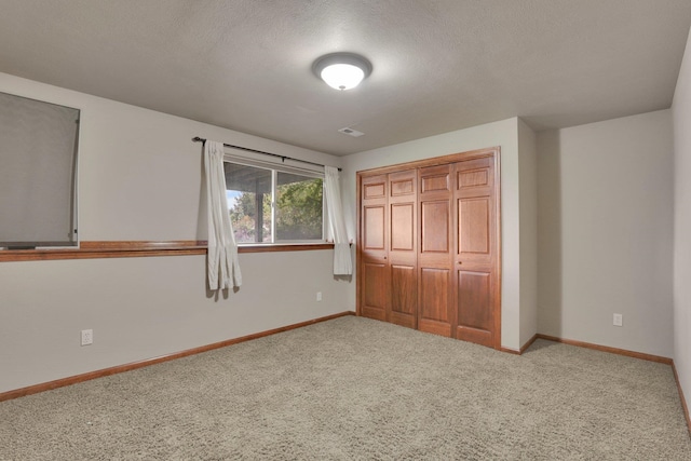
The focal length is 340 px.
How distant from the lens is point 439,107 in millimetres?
3166

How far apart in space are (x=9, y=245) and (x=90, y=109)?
1.23 meters

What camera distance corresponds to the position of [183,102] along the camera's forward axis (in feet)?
10.0

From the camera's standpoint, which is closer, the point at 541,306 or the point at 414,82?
the point at 414,82

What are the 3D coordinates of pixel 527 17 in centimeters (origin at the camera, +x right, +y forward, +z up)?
(99, 187, 116)

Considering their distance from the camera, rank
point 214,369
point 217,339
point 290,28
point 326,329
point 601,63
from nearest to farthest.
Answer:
1. point 290,28
2. point 601,63
3. point 214,369
4. point 217,339
5. point 326,329

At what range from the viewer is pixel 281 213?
447 cm

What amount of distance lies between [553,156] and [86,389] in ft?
16.1

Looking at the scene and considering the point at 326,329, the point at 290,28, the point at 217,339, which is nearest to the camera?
the point at 290,28

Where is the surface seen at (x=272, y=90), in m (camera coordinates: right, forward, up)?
(-0.60, 2.81, 1.15)

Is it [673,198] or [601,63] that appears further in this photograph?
[673,198]

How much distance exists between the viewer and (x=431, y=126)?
147 inches

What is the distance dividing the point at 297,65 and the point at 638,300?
3788 millimetres

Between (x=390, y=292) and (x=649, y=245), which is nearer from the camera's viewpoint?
(x=649, y=245)

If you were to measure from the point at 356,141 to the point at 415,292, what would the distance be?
2038 millimetres

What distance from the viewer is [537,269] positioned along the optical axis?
3936 mm

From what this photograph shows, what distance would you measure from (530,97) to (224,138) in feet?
10.1

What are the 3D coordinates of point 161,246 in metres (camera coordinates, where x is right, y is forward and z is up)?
(-1.77, 3.30, -0.16)

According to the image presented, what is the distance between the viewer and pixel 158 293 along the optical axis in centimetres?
320

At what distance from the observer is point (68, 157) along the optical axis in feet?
9.19

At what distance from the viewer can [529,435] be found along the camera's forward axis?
2035 millimetres

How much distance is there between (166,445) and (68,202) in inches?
82.1

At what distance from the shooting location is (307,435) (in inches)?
80.2
